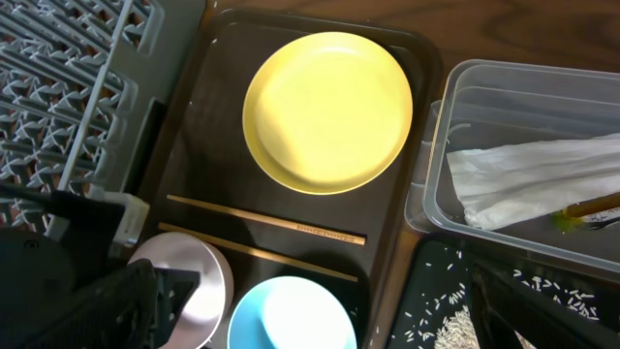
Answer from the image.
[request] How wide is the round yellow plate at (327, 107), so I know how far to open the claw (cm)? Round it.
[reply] 19
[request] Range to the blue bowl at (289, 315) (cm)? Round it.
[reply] 32
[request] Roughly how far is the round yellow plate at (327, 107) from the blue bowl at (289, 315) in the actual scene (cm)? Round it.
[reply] 23
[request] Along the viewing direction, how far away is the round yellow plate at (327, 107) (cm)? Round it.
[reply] 36
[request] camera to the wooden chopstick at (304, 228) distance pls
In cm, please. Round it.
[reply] 34
